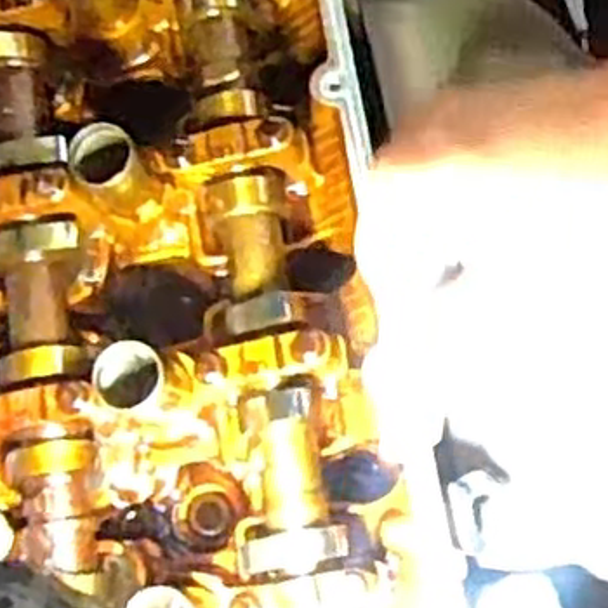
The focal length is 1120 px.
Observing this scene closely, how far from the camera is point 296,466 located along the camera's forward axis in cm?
43.5

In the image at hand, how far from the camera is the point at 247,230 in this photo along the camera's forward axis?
0.46 meters

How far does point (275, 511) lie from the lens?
43.1 centimetres

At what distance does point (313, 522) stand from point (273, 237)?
11.8 centimetres

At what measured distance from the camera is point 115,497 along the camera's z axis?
0.49m

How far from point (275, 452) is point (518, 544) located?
128 millimetres

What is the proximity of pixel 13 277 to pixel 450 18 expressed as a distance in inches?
9.62

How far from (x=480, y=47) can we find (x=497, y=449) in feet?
0.64

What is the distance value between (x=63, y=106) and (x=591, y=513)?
1.012ft

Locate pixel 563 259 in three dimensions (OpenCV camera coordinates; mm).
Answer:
(118, -20, 503)

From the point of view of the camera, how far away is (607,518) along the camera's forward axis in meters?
0.50

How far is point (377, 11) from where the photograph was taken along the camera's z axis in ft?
1.81

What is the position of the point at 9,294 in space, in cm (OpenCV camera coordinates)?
(-12.8, -0.5, 50.3)

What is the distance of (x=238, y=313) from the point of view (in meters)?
0.45

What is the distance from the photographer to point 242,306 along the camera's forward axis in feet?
1.48

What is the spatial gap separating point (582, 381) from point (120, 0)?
0.890 ft

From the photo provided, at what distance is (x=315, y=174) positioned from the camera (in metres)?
0.49

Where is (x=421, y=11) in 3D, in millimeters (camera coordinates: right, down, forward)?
(59, -146, 555)

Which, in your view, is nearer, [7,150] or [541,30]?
[7,150]
